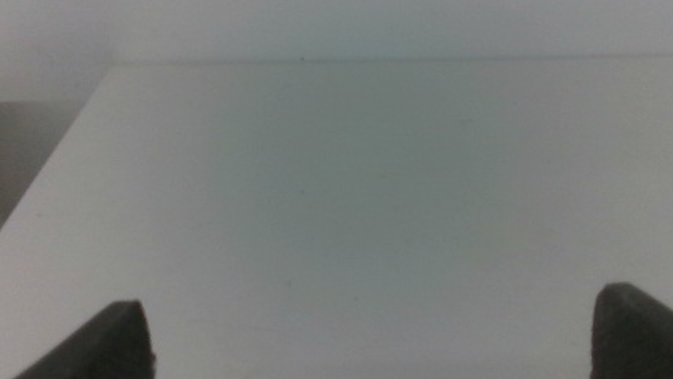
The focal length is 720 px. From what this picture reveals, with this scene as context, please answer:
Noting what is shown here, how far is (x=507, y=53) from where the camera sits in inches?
24.70

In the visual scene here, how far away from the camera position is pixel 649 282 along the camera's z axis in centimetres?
37.6

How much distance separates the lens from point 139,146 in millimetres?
521

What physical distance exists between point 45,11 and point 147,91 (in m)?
0.116

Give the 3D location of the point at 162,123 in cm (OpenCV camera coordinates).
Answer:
(-13.2, -5.0, 55.0)

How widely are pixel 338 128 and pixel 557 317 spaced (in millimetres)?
234

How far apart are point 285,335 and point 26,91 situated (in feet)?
1.406

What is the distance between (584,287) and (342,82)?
295 millimetres

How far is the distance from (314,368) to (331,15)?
361mm

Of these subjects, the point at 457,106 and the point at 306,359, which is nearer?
the point at 306,359

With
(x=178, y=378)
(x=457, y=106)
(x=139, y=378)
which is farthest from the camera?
(x=457, y=106)

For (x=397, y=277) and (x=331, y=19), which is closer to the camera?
(x=397, y=277)

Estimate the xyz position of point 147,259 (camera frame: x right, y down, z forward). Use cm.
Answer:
(-10.5, 3.9, 40.9)

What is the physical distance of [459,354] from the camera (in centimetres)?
34.0

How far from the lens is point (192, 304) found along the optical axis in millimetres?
376

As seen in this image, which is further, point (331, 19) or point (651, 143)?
point (331, 19)

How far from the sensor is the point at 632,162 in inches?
18.84

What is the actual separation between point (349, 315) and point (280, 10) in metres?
0.333

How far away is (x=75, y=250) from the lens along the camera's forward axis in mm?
418

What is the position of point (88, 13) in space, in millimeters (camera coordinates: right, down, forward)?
(-211, -150, 619)

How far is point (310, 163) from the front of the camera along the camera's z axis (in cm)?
49.3

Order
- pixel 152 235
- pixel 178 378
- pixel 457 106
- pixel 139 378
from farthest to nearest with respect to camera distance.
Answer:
pixel 457 106 → pixel 152 235 → pixel 178 378 → pixel 139 378

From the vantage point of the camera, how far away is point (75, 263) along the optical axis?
409 mm
